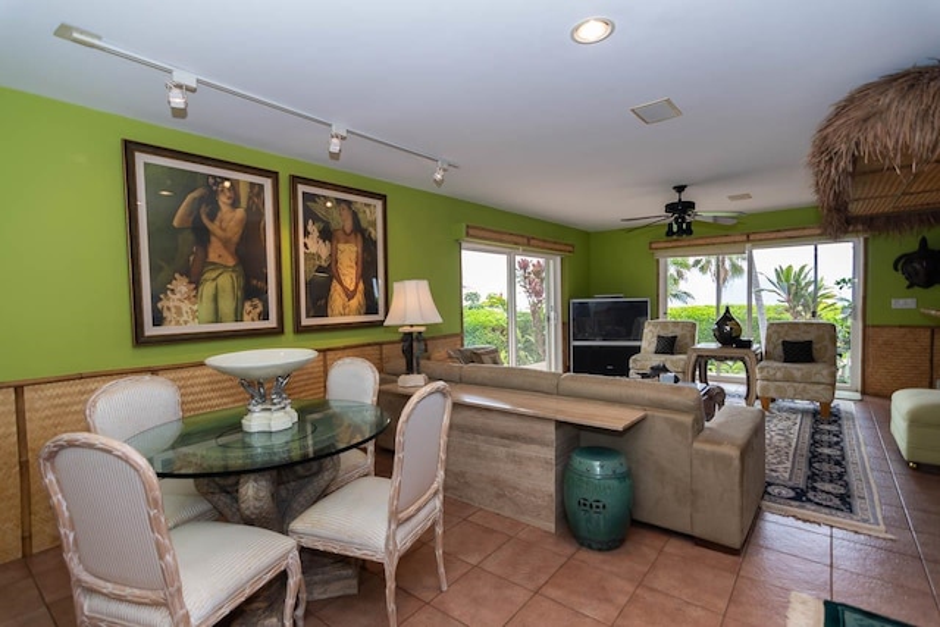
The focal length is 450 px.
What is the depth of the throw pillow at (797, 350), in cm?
496.9
